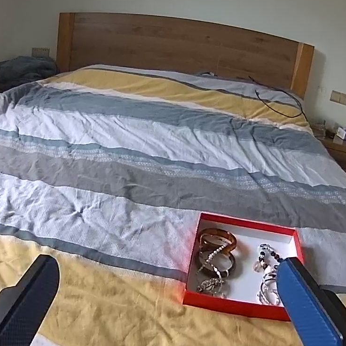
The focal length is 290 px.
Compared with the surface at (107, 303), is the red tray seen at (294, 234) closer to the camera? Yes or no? No.
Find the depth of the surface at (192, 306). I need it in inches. 16.2
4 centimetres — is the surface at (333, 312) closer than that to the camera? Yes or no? No.
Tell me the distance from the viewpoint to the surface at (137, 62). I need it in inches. 76.4
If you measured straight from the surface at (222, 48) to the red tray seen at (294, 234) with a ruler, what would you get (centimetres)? 162.5
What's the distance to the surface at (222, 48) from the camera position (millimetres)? 1843
